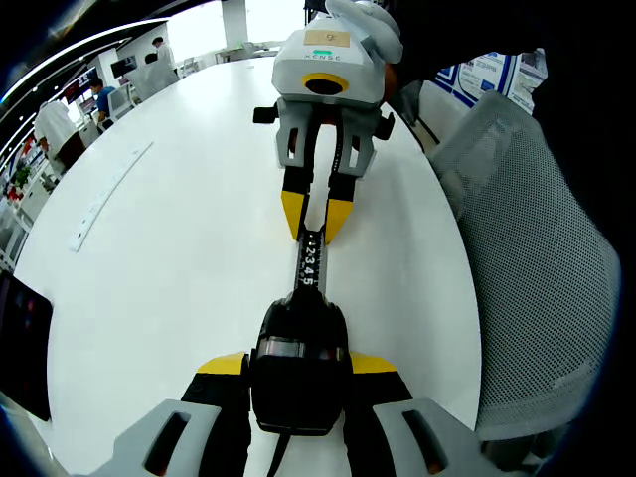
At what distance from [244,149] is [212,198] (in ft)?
0.37

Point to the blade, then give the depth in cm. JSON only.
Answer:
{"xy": [307, 264], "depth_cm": 19.5}

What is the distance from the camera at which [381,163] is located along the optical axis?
29.1 centimetres

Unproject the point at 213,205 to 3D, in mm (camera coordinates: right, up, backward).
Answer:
(-116, 57, -240)

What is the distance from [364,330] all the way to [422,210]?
177mm

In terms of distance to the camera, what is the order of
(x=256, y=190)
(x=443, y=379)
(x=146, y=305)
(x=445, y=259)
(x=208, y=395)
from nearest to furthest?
(x=208, y=395), (x=443, y=379), (x=146, y=305), (x=445, y=259), (x=256, y=190)

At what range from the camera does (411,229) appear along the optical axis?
0.23 metres

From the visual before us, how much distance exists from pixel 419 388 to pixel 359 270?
130 mm

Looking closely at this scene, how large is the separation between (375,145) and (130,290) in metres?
0.42

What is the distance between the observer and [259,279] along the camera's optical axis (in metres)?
0.19

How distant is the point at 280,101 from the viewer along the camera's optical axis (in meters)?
0.15

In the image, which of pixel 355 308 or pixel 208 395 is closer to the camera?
pixel 208 395

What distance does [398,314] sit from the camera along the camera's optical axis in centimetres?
17.7

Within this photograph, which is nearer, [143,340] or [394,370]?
[394,370]

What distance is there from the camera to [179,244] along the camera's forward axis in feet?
0.69

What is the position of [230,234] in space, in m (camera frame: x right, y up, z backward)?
(-0.083, 0.019, -0.218)

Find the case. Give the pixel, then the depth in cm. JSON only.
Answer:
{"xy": [299, 364], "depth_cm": 7.6}

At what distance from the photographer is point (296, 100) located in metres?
0.14

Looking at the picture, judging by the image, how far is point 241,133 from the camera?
33.3 cm

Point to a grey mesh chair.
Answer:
(517, 289)
